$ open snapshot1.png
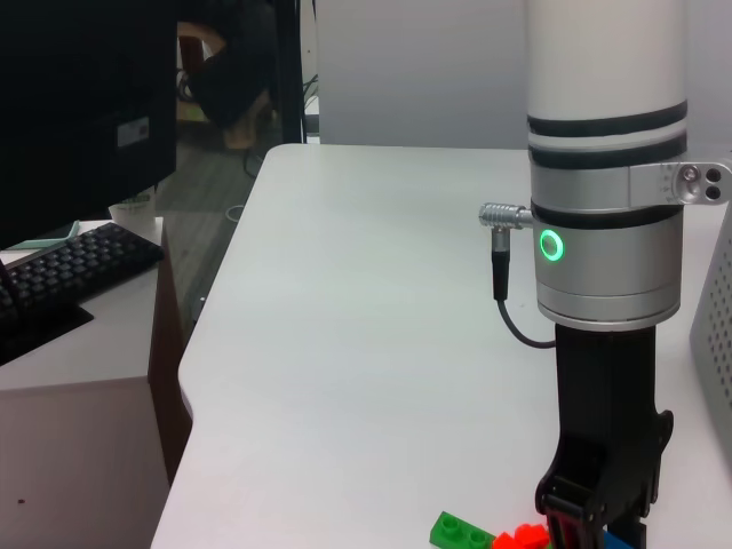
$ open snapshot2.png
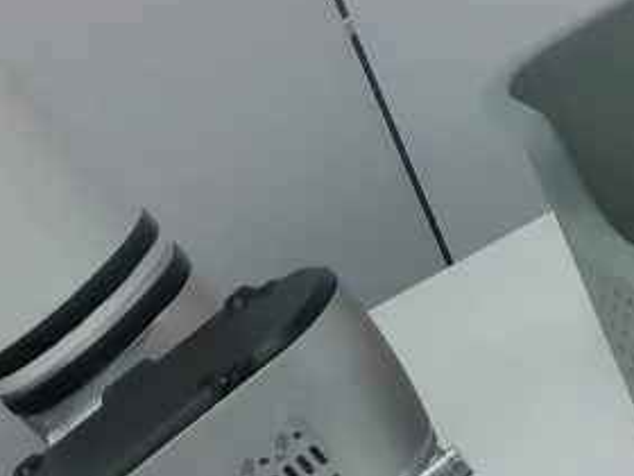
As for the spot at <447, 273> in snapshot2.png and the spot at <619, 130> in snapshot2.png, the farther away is the spot at <447, 273> in snapshot2.png.
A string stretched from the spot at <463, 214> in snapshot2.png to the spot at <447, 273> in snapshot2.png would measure thirteen centimetres.
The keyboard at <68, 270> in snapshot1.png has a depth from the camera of ninety-two centimetres.
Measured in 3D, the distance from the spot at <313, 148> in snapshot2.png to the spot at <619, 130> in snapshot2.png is forty-two centimetres.
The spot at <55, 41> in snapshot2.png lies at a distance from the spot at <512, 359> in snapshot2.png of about thirty-five centimetres.
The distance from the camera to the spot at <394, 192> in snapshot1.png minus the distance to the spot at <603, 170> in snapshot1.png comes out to forty-three centimetres.
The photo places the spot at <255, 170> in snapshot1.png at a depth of two hundred forty-three centimetres.
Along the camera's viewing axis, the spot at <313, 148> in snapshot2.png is ninety-one centimetres out.
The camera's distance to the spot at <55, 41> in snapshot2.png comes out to eighty-five centimetres.
